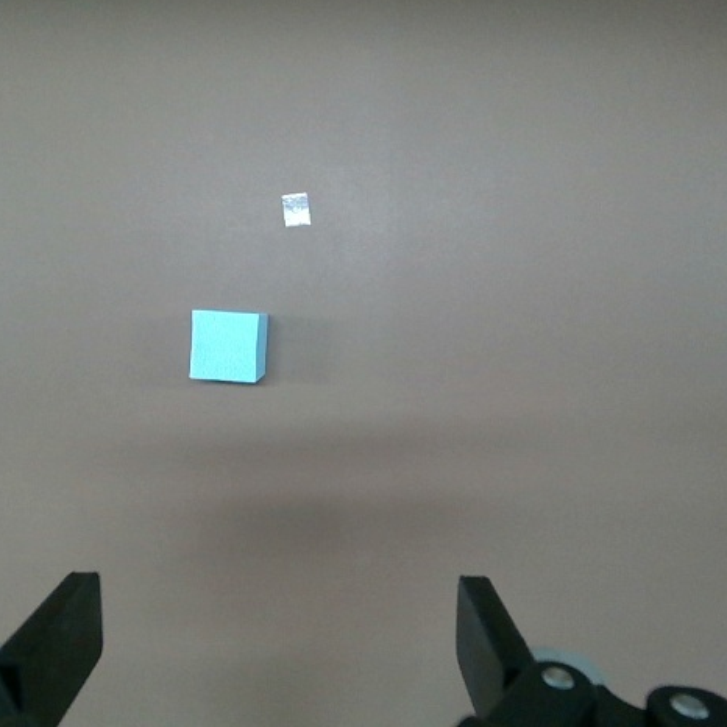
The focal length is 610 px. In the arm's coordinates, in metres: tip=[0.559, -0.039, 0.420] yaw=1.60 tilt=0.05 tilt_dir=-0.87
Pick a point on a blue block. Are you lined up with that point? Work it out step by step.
Blue block: pixel (228, 348)
Where the gripper would land: (326, 371)
Offset right in the image ≈ -0.083 m
Offset up in the image ≈ 0.029 m
Image right, in the arm's axes = (cos(yaw), sin(yaw)) = (cos(1.60), sin(1.60)) = (-0.029, 1.000)
Image up, in the arm's axes = (-sin(yaw), cos(yaw)) = (-1.000, -0.029)
Move = offset right × image right + offset up × image up = -0.083 × (-0.029, 1.000) + 0.029 × (-1.000, -0.029) = (-0.027, -0.084) m
Target = tip + move = (0.559, -0.039) + (-0.027, -0.084) = (0.532, -0.123) m
Length of the move = √((-0.027)² + (-0.084)²) = 0.088 m
Lined up (within 0.02 m)? 0.088 ≥ 0.02, so no
